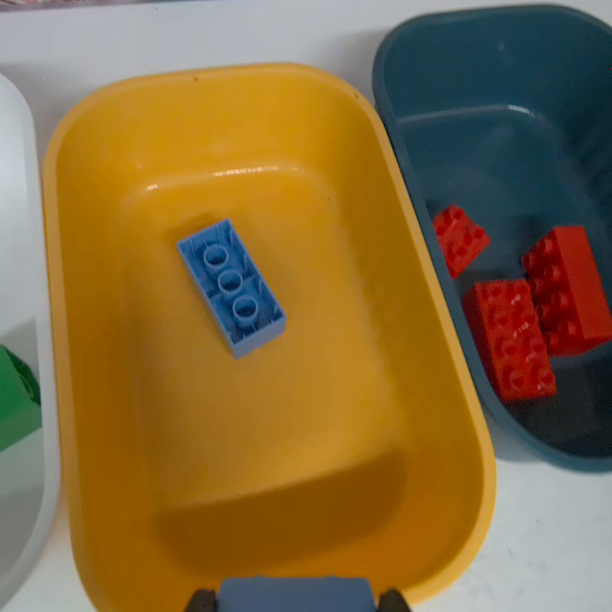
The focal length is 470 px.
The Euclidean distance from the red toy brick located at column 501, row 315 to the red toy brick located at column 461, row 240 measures two inches.
